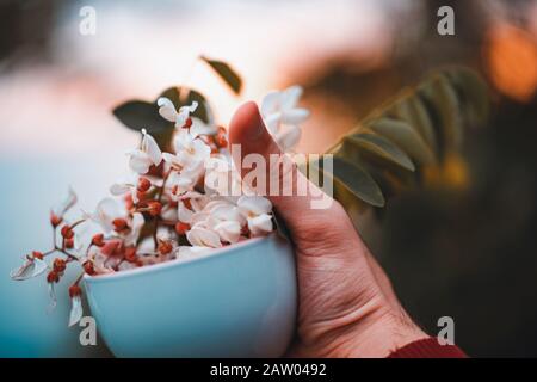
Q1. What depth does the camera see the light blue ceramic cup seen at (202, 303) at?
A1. From where the picture was taken, the light blue ceramic cup seen at (202, 303) is about 457 mm away.

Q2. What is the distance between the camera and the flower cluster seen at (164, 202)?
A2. The estimated depth of the flower cluster seen at (164, 202) from the camera is 522 mm.

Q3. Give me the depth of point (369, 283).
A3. In this image, the depth of point (369, 283) is roughly 541 mm.

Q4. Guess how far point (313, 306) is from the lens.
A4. Along the camera's viewing axis, point (313, 306) is 520 mm out.

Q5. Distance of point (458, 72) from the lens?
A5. Point (458, 72) is at a depth of 679 mm.

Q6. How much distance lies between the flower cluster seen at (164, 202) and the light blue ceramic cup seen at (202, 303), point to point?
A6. The straight-line distance between the flower cluster seen at (164, 202) and the light blue ceramic cup seen at (202, 303) is 86 mm.

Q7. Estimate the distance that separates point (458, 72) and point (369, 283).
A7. Measured in 3D, the distance from point (458, 72) to point (369, 283) is 214 mm.

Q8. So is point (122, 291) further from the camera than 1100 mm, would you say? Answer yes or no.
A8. no

